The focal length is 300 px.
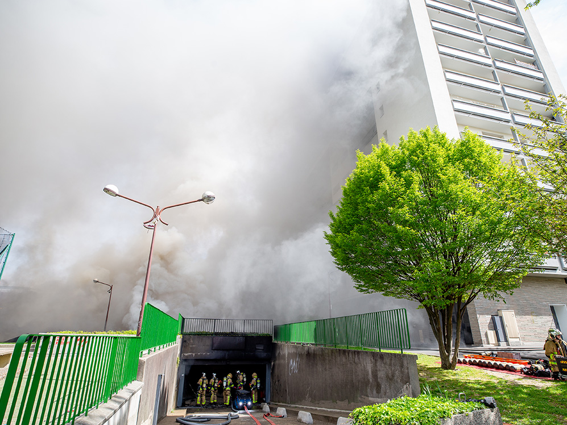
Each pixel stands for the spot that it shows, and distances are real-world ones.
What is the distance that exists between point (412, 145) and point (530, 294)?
711 inches

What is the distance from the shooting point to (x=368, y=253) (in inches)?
480

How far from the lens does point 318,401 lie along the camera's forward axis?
12909 mm

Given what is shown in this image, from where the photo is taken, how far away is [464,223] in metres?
10.5

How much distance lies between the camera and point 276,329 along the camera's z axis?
74.8 ft

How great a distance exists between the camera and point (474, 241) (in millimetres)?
10890

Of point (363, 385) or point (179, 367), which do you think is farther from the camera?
point (179, 367)

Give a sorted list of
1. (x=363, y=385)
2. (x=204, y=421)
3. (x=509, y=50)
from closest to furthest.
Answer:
(x=363, y=385), (x=204, y=421), (x=509, y=50)

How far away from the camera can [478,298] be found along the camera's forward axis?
63.3 ft

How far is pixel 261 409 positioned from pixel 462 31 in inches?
1551

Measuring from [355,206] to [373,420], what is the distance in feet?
32.2

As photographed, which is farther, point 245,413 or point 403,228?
point 245,413

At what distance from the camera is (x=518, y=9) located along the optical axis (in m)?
36.7

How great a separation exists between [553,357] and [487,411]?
249 inches

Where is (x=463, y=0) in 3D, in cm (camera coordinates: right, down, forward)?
(2059, -2426, 3452)

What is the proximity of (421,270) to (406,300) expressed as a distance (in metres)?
16.5

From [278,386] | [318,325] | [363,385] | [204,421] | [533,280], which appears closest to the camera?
[363,385]

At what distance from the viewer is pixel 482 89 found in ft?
95.9

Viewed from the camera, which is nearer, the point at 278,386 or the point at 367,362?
the point at 367,362

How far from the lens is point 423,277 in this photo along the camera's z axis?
10.6 meters

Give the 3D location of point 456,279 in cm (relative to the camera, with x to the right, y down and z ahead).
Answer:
(597, 230, 1048)

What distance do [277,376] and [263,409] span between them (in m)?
3.05

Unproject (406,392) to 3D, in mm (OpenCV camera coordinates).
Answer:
(3217, 4723, 8005)
